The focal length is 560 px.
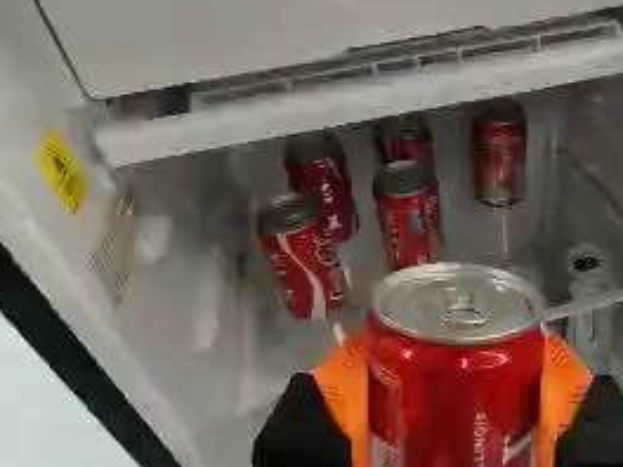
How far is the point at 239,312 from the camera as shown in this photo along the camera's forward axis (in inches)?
20.56

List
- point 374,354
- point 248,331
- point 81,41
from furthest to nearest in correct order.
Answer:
point 248,331
point 81,41
point 374,354

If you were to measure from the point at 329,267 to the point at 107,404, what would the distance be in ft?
0.72

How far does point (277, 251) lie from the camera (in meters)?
0.49

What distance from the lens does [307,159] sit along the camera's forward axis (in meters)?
0.55

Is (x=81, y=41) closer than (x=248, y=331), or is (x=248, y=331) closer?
(x=81, y=41)

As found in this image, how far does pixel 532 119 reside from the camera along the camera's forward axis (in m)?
0.62

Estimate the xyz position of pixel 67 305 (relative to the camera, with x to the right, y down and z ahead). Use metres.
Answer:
(-0.110, 0.034, 0.300)

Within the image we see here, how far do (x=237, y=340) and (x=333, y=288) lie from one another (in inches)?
3.68

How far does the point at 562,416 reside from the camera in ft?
0.46

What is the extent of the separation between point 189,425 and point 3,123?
208mm

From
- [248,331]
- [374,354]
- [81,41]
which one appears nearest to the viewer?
[374,354]

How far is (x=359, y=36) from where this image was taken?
29.5 cm

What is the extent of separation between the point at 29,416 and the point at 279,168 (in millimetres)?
715

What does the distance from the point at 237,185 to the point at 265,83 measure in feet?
0.95

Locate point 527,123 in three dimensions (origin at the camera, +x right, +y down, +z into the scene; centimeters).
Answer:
(24.8, -13.0, 62.9)

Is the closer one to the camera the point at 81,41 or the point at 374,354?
the point at 374,354

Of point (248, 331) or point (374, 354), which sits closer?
point (374, 354)

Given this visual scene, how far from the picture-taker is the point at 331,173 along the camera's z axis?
545 mm

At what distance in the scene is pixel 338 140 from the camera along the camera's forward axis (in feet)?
1.87

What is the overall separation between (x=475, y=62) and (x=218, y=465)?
1.038 ft

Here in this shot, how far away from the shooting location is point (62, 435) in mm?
1015

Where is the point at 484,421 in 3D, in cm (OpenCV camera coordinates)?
(5.1, 5.7, 16.3)
